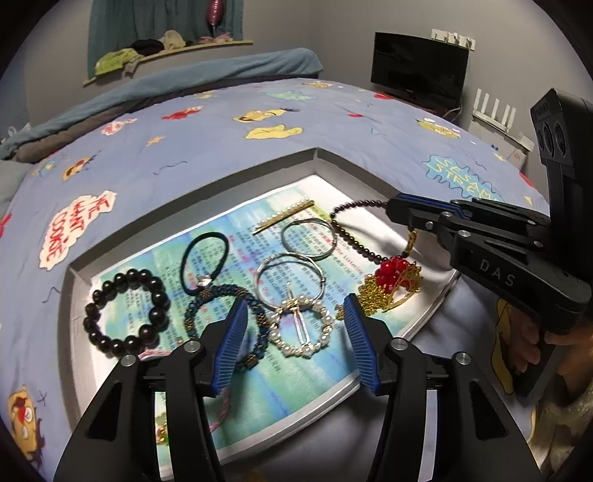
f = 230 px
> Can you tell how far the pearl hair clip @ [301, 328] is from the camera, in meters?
around 0.138 m
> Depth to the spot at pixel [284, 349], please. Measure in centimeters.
around 12.8 cm
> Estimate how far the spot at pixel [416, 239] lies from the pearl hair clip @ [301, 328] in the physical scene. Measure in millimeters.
around 120 mm
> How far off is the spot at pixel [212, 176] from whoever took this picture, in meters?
around 0.266 m
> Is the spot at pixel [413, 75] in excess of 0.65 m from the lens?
yes
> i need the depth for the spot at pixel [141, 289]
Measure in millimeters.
around 155 mm
